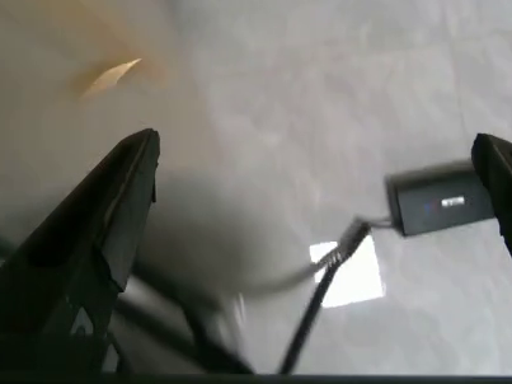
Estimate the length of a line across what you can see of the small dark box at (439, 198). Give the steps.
True size ≈ 11.4 cm
Endpoints: (433, 168), (445, 228)
Size in the image = sqrt((445 - 433)^2 + (228 - 168)^2) = 61 px
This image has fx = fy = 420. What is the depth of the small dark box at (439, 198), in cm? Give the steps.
Distance from the camera = focal length * true size / size in the image = 420 * 11.4 / 61 = 78.5 cm
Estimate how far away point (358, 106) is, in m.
0.78
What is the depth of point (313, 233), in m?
0.77
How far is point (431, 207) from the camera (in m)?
0.73
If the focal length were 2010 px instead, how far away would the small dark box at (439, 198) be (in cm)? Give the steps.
Distance from the camera = focal length * true size / size in the image = 2010 * 11.4 / 61 = 375.6 cm
